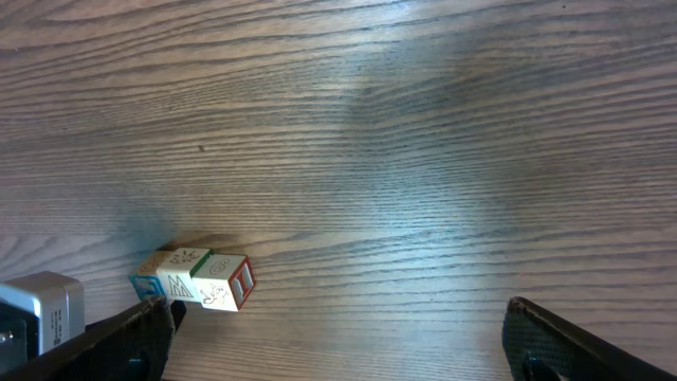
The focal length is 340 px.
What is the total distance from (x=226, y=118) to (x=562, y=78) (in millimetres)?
182

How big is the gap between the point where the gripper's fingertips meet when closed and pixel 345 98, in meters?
0.126

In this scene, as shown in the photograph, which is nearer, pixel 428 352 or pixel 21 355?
pixel 21 355

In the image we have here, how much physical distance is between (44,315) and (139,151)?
4.48 inches

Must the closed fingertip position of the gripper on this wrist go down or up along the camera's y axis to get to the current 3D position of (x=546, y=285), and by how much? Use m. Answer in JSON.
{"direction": "down", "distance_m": 0.024}

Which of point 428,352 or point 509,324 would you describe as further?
point 428,352

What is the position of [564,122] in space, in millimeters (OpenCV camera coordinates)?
(112, -33, 166)

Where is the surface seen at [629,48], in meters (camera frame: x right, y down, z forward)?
(0.127, -0.061, 0.147)

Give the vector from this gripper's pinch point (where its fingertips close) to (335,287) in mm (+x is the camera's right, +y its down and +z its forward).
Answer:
(0, 38, 160)

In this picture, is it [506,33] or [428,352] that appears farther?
[428,352]

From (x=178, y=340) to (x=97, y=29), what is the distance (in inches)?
11.26

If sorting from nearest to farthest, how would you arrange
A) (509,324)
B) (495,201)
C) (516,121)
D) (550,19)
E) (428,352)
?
1. (509,324)
2. (550,19)
3. (516,121)
4. (495,201)
5. (428,352)

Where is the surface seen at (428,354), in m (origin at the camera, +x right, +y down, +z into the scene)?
(0.072, 0.127, 0.262)

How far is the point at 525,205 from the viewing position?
0.190m

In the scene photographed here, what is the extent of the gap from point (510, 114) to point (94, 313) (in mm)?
431

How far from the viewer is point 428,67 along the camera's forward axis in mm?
171

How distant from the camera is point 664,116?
0.508 ft

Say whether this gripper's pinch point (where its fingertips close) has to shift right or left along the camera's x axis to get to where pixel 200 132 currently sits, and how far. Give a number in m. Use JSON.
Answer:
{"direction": "left", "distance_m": 0.088}

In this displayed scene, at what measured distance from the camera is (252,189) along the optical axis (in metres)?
0.233

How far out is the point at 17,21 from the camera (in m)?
0.221

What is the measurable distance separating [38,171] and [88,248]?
78 mm

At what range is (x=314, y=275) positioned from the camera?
0.836 feet

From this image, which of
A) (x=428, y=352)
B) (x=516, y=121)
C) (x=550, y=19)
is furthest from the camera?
(x=428, y=352)

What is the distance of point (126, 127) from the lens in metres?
0.237

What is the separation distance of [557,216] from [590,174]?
2.8cm

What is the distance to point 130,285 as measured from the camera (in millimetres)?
323

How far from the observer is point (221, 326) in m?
0.314
